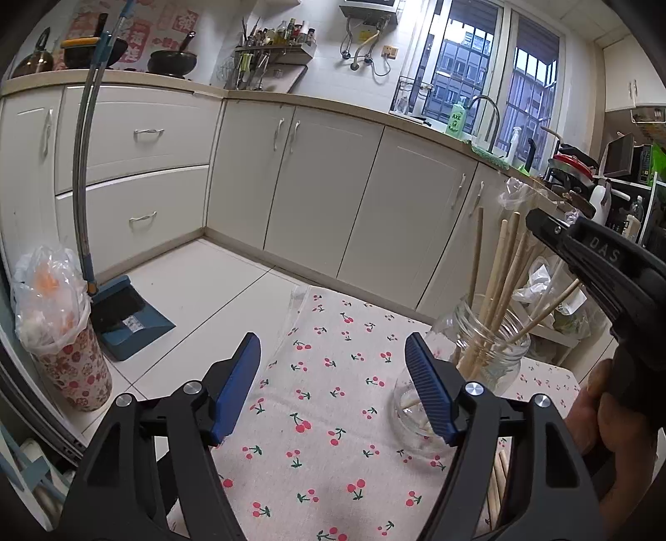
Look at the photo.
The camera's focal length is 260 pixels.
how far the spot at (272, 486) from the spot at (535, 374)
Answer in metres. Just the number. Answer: 0.398
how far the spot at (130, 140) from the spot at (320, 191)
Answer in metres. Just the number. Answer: 0.786
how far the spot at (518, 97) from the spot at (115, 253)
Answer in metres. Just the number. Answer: 2.354
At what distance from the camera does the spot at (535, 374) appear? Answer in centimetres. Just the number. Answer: 28.7
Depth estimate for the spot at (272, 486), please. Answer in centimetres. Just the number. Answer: 12.1
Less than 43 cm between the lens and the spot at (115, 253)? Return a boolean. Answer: false
